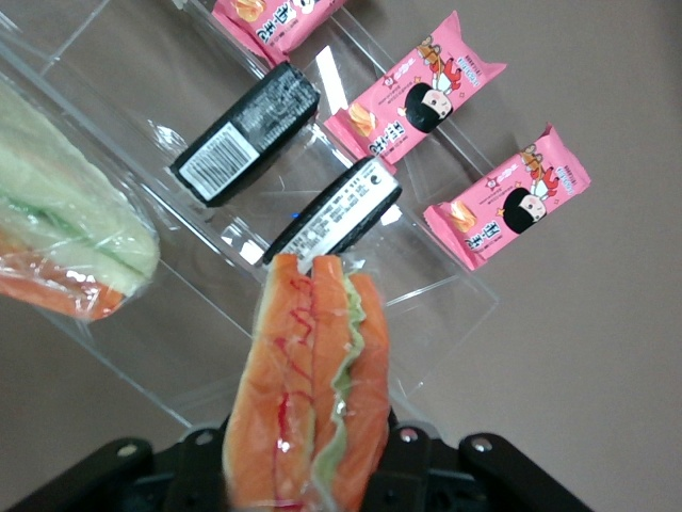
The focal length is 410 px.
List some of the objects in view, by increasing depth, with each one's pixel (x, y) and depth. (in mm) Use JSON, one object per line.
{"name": "green wrapped sandwich", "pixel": [71, 243], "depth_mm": 145}
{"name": "pink snack packet", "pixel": [269, 29], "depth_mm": 255}
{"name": "pink snack packet", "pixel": [391, 117], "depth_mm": 268}
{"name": "pink snack packet", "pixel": [539, 179], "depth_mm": 283}
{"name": "clear plastic tray", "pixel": [143, 81], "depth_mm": 308}

